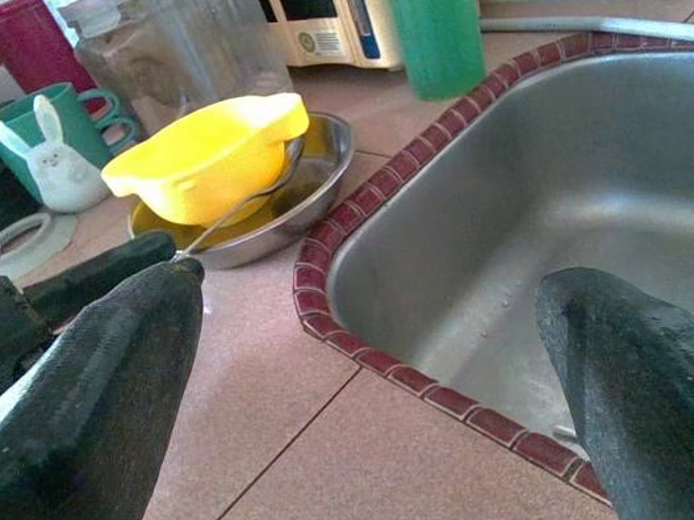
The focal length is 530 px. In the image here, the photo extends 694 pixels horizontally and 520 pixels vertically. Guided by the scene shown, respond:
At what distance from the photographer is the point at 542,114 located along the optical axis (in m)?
0.417

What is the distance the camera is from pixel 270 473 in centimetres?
20.5

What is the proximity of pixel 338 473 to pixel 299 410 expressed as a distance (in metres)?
0.036

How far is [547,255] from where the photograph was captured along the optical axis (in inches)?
17.68

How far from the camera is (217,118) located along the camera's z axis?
370 millimetres

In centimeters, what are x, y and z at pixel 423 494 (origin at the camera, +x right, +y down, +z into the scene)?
(2.6, 8.0, 18.2)

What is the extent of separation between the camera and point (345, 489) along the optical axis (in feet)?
0.631

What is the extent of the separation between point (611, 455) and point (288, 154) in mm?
283

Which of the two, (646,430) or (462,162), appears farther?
(462,162)

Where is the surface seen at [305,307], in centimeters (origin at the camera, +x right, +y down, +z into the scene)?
(-2.2, 2.5, 27.2)

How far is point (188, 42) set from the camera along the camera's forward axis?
1.347 feet

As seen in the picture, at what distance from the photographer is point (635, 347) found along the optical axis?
0.072 metres

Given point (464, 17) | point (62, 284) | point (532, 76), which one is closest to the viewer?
point (62, 284)

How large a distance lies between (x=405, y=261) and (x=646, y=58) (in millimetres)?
220

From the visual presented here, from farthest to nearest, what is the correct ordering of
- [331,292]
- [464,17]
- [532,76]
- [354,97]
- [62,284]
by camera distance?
1. [354,97]
2. [532,76]
3. [464,17]
4. [331,292]
5. [62,284]

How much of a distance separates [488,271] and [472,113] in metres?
0.129

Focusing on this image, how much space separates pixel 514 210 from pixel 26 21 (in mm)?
602

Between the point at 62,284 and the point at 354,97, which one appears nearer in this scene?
the point at 62,284

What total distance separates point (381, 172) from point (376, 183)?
11 millimetres

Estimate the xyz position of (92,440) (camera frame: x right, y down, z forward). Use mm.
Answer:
(-29, 21, 60)

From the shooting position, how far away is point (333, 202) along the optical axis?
322mm

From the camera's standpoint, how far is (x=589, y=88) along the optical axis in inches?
15.75

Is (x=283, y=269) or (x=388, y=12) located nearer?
(x=283, y=269)
